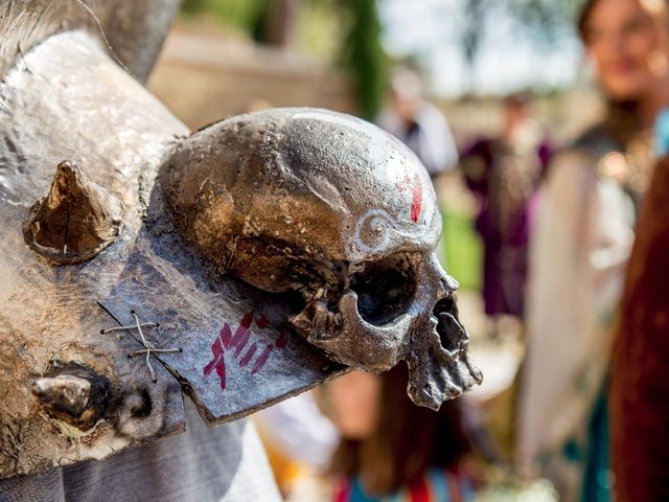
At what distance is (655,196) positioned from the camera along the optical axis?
1426mm

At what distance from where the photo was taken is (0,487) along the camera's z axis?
638 mm

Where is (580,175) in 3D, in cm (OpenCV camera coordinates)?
(69, -21, 232)

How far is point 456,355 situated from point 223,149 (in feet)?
0.80

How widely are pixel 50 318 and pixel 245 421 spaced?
0.30 metres

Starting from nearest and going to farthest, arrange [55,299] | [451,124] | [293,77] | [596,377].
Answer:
1. [55,299]
2. [596,377]
3. [293,77]
4. [451,124]

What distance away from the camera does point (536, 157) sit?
526cm

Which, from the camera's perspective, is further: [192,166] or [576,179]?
[576,179]

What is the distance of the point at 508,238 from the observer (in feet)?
16.0

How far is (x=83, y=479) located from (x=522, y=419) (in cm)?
199

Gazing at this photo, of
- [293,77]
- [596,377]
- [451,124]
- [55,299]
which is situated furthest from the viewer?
[451,124]

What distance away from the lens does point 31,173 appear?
0.63m

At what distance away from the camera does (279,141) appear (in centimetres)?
62

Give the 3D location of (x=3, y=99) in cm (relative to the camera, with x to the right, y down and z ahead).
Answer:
(-26, -12, 66)

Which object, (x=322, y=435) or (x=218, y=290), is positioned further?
(x=322, y=435)

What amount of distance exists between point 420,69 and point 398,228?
20.6 meters

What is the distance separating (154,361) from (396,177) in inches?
8.8

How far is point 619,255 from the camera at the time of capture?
2.23 meters

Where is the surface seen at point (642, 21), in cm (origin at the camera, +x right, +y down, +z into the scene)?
(83, -62, 221)

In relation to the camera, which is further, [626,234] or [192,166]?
[626,234]

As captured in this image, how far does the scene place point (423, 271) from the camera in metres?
0.64

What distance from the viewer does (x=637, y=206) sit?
2236mm

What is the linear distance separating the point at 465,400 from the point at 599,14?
1.13m
